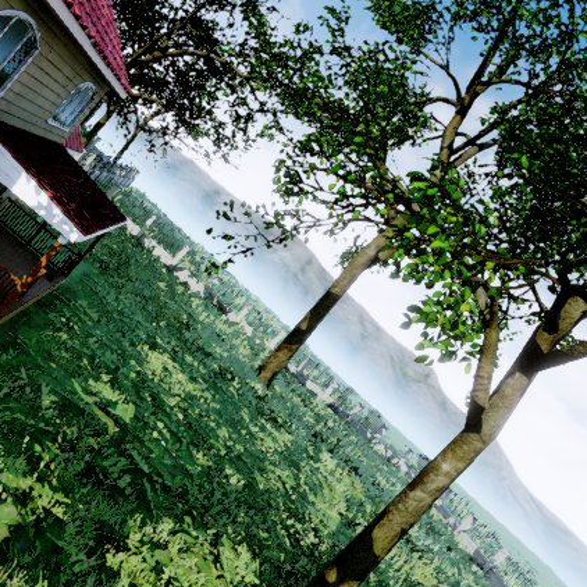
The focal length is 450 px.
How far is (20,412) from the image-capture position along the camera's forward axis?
26.6ft

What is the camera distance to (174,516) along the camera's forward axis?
9467mm

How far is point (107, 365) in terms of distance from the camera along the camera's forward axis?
41.1 ft

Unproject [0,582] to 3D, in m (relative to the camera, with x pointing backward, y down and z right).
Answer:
(-5.41, 3.78, -3.84)

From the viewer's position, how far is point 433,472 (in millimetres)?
10922

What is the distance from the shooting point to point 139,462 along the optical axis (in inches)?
394

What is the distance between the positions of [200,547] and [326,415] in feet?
76.0

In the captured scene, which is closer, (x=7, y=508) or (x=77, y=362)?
(x=7, y=508)

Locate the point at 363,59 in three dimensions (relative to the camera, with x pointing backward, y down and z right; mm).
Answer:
(-22895, -11817, 3360)

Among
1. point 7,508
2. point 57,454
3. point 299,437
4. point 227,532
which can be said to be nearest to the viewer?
point 7,508

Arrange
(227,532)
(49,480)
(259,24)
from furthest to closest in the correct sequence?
(259,24), (227,532), (49,480)

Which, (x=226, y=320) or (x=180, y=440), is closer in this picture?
(x=180, y=440)

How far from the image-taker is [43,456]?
7739mm

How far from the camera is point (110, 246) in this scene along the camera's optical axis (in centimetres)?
2281

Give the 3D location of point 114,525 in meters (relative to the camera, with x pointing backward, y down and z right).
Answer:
(-7.90, 4.27, -3.33)

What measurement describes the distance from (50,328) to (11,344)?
1.99 m

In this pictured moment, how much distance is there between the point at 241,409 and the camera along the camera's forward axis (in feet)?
63.3

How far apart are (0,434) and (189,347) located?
13.1m

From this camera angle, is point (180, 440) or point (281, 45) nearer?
point (180, 440)

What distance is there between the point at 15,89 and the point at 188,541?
10.4 meters

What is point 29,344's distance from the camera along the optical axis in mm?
10107

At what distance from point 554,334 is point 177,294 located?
21.3m

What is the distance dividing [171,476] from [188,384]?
19.5 ft
